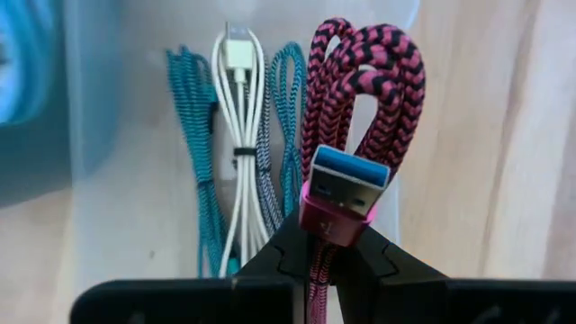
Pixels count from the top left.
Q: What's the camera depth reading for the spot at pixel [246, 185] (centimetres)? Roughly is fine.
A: Estimated at 19 cm.
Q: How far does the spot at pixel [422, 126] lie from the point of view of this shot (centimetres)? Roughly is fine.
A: It's roughly 20 cm from the lens.
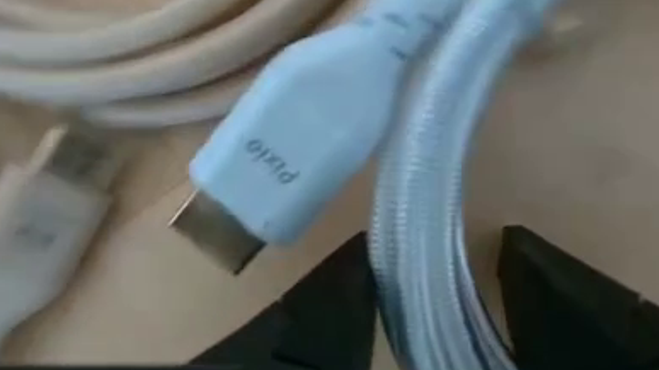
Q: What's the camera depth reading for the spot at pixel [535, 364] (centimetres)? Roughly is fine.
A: Estimated at 8 cm.
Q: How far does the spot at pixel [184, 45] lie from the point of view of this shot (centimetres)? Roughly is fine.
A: It's roughly 11 cm from the lens.
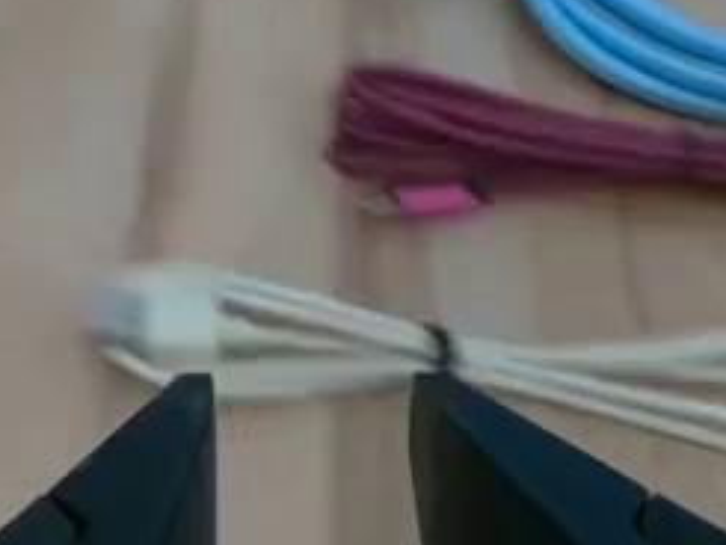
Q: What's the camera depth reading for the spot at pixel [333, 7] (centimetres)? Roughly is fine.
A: Estimated at 27 cm.
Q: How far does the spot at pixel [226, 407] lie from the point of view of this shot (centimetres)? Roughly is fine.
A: It's roughly 20 cm from the lens.
